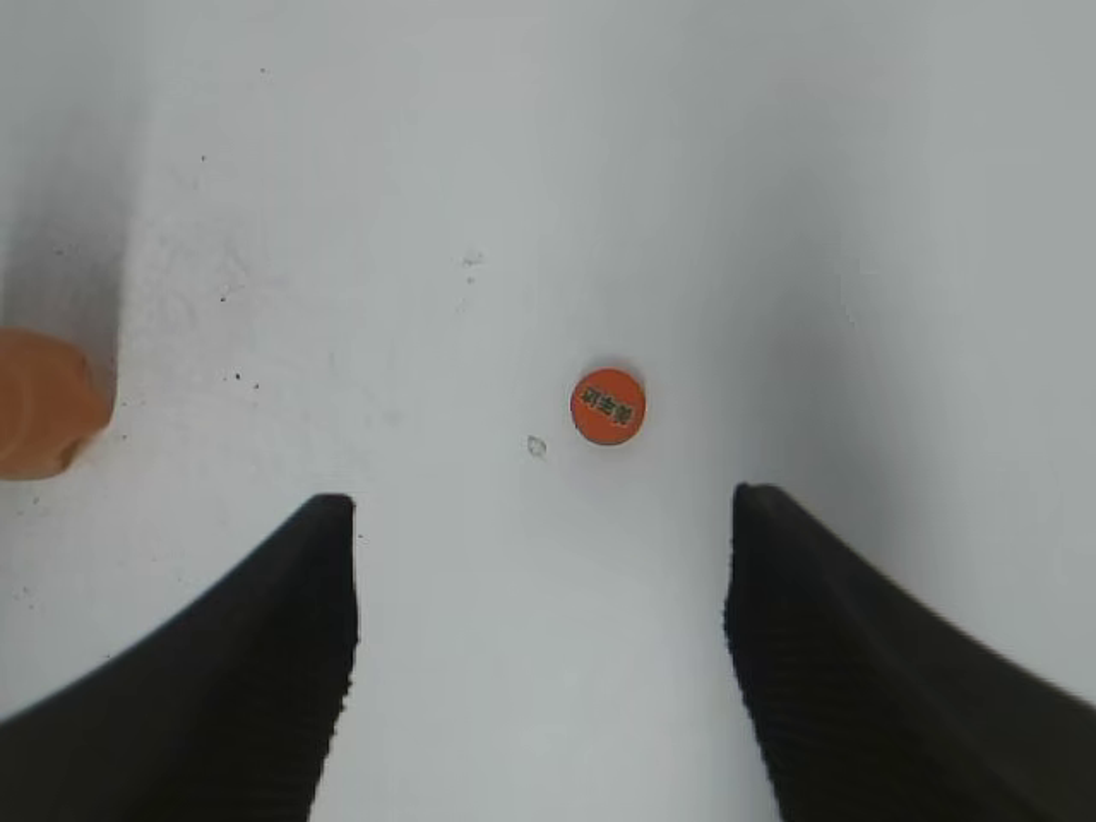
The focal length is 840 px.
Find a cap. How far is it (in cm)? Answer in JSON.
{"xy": [608, 403], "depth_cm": 31.5}
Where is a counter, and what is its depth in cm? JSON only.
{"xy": [516, 170], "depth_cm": 34.7}
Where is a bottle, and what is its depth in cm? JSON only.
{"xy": [45, 403], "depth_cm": 32.3}
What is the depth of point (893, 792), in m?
0.070
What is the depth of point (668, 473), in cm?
32.0
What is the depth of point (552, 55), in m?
0.352
